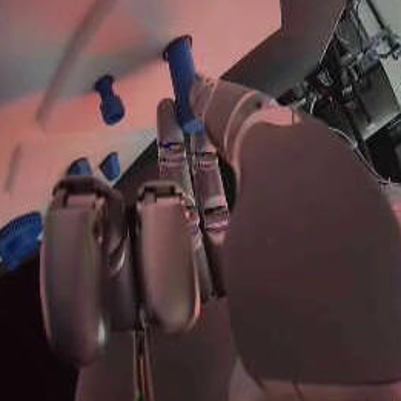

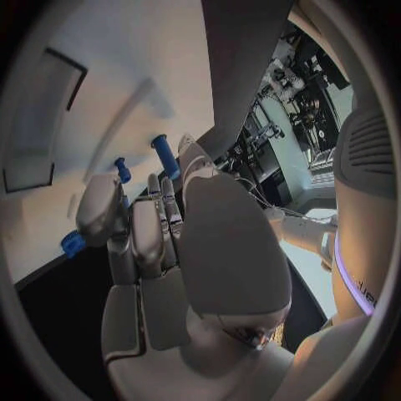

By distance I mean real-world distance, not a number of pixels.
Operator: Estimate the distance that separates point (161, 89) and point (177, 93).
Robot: 0.02 metres.
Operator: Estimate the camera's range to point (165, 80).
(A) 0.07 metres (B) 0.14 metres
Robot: A
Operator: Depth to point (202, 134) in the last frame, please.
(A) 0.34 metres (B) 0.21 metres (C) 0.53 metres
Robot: B
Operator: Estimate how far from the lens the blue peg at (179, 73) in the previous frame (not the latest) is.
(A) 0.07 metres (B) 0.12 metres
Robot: B
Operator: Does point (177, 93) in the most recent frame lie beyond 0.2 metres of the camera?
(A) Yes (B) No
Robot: B
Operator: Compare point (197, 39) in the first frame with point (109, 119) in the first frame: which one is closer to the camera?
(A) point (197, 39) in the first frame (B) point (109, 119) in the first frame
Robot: B
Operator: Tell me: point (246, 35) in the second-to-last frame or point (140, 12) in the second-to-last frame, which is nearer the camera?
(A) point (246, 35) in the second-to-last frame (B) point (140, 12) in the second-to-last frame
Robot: B
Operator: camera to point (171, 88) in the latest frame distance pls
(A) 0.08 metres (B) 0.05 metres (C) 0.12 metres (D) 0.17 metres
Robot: A
